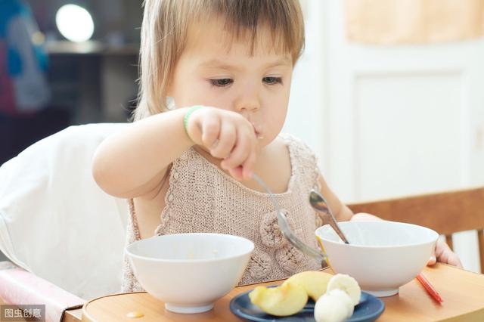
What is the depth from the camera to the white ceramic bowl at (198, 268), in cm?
96.2
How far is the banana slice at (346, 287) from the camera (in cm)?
94.7
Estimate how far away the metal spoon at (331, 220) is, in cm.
105.9
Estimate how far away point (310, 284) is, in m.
0.979
